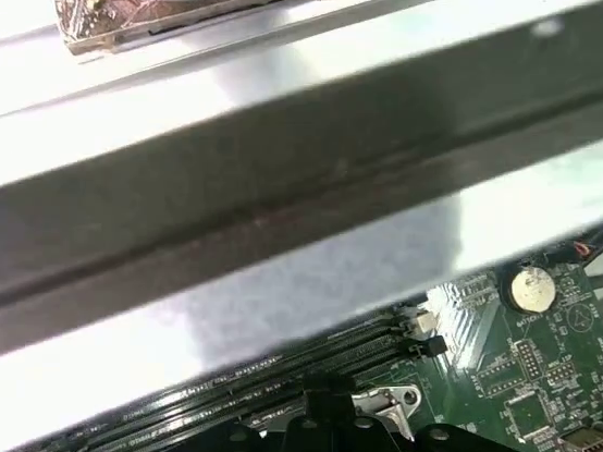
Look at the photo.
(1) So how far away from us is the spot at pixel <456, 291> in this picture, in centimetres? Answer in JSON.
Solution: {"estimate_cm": 18.8}
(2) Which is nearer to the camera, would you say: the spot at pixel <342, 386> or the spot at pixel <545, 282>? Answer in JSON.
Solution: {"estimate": "spot at pixel <342, 386>"}
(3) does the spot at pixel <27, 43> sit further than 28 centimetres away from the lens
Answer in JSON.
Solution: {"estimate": false}
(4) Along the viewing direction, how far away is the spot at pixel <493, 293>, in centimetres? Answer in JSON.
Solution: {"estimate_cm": 18.9}
